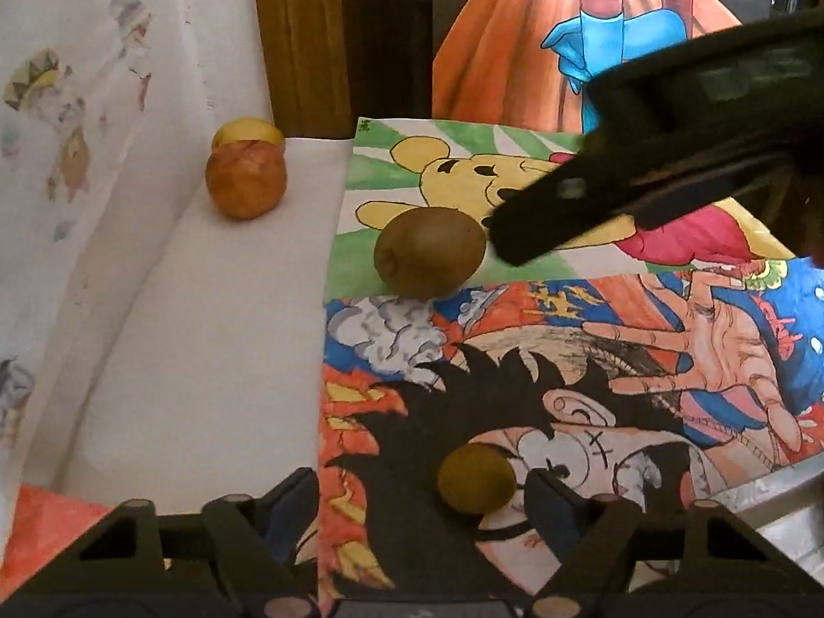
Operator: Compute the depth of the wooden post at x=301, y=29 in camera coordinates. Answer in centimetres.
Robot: 31.5 cm.
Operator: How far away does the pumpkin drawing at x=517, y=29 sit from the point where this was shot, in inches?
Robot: 19.7 in.
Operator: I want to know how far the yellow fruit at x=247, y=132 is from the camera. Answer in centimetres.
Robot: 31.9 cm.
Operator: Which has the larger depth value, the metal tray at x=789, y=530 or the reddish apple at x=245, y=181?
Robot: The reddish apple.
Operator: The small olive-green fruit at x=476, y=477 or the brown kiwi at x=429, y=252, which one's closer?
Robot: The small olive-green fruit.
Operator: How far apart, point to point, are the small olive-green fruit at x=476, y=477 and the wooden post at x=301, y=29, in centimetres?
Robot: 38.9 cm.
